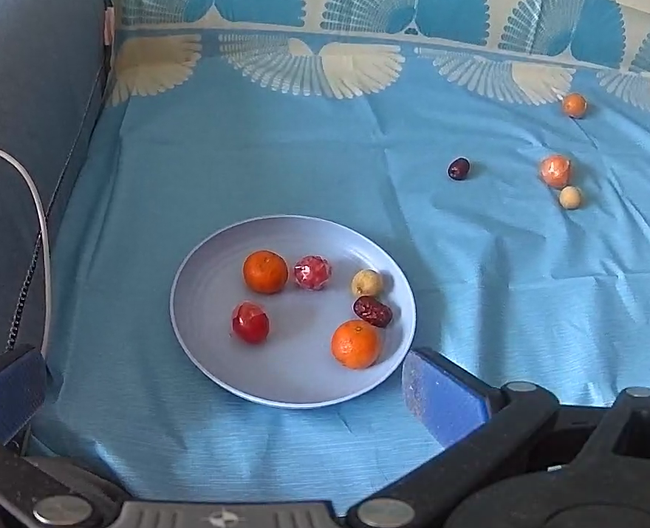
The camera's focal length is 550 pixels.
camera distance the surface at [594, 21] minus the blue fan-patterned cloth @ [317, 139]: 17.9 cm
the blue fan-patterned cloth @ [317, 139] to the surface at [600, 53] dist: 60.8 cm
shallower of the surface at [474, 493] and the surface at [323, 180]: The surface at [474, 493]
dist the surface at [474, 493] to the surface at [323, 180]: 53.2 cm
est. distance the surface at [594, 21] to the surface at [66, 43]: 84.2 cm
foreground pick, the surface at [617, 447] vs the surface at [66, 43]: The surface at [617, 447]
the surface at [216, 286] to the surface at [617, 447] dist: 40.2 cm
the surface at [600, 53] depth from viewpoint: 85.7 cm
